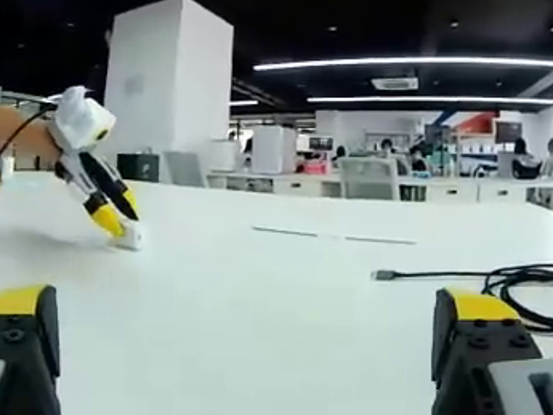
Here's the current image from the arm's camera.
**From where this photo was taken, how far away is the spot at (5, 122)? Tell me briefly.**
I'd say 0.33 m.

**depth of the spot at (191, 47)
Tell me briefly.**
Maybe 3.08 m.

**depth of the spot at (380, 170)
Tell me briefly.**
That's 2.12 m.

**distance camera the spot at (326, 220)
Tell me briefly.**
0.75 m or so.

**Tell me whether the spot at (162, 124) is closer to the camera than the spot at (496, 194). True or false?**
False

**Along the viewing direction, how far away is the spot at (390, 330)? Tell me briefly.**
It's about 0.25 m away.

